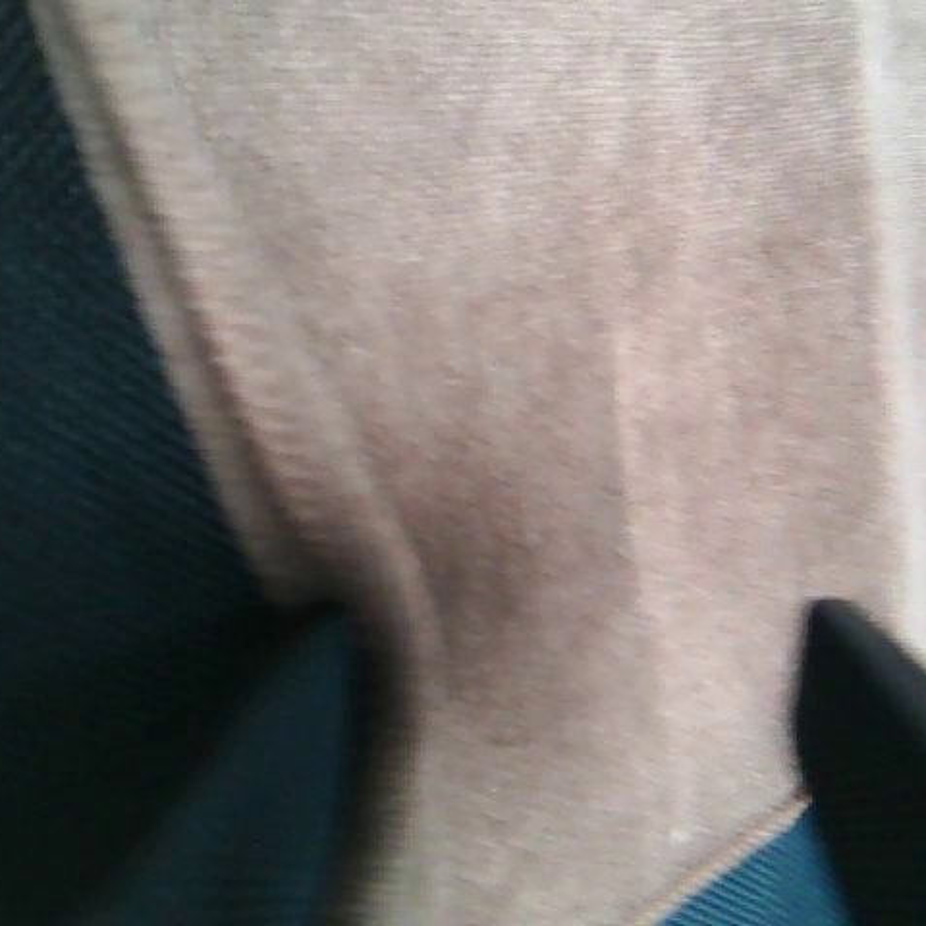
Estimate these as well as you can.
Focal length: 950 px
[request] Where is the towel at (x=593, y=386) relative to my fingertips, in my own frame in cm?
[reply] 0.4 cm to the right; 2.7 cm up; 3.3 cm forward
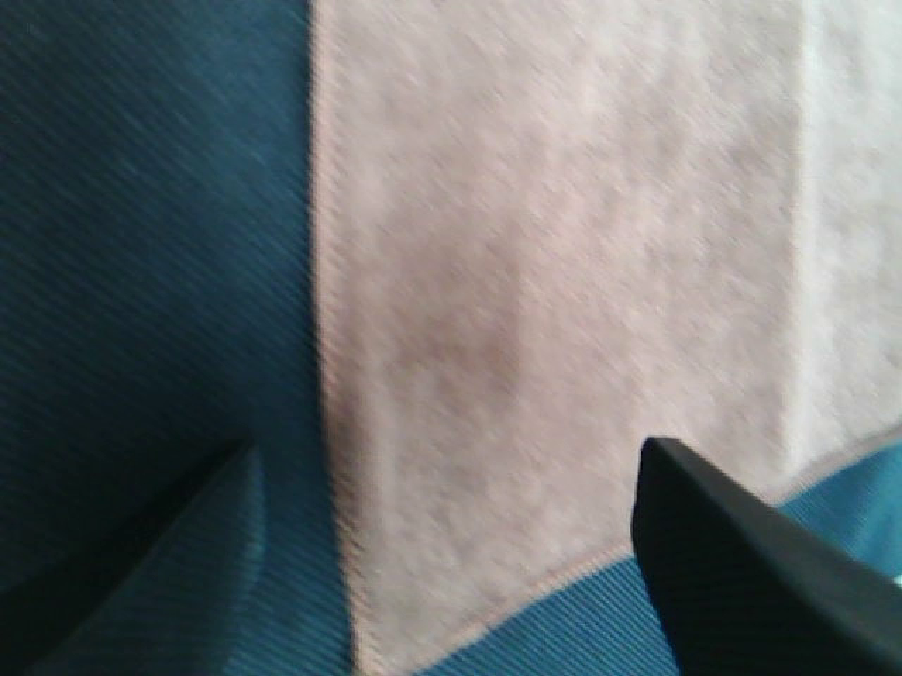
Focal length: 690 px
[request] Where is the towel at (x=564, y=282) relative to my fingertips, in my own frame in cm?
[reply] 2.8 cm to the right; 1.9 cm up; 5.5 cm forward
